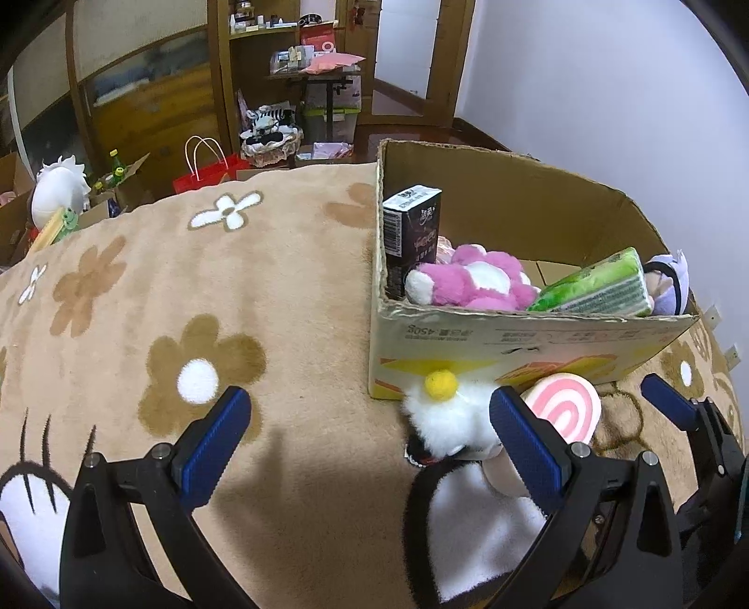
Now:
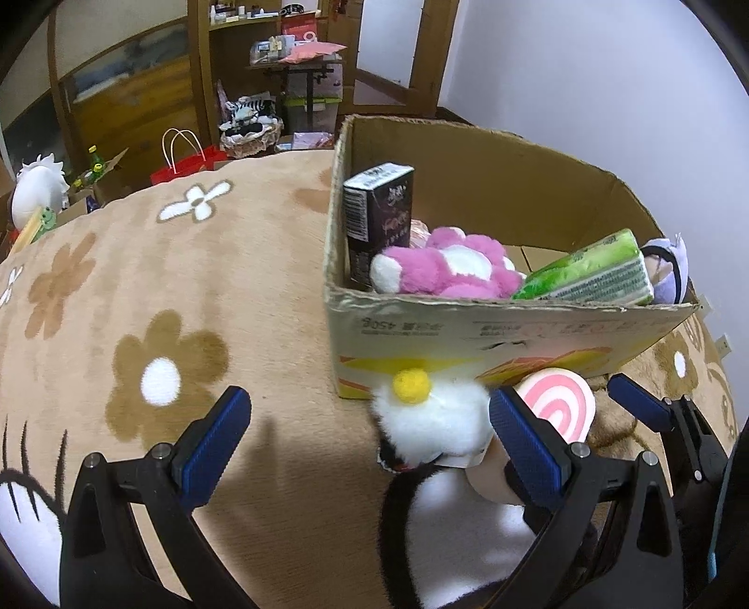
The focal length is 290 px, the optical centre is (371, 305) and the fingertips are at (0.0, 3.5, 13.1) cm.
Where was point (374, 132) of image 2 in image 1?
[405, 155]
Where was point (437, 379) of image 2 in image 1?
[462, 380]
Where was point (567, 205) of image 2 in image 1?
[579, 222]
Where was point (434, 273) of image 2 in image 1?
[460, 287]
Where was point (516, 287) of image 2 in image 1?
[531, 300]
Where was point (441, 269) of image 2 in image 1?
[466, 284]
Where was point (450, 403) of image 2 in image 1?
[473, 401]
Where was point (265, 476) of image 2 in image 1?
[298, 469]
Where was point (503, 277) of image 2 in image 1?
[520, 291]
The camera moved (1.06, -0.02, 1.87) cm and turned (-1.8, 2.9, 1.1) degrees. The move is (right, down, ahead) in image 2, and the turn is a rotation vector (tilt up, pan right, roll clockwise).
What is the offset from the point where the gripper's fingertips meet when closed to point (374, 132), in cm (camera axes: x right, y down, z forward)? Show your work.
In image 1: (405, 155)
Lens distortion: too large to triangulate
Depth by eye ≈ 16.5 cm
Right of the camera ≈ 0.2 cm
Down from the camera ≈ -11.3 cm
From the fingertips = (right, down, depth) - fingertips = (0.2, -11.3, 16.5) - (0.0, 3.5, 13.1) = (0.2, -14.8, 3.4) cm
Between the fingers? no
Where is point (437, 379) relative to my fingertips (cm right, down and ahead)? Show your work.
In image 1: (462, 380)
Lens distortion: too large to triangulate
Depth by eye ≈ 12.8 cm
Right of the camera ≈ 3.1 cm
Down from the camera ≈ 3.4 cm
From the fingertips = (right, down, depth) - fingertips = (3.1, 3.4, 12.8) - (0.0, 3.5, 13.1) = (3.1, -0.1, -0.3) cm
Between the fingers? maybe
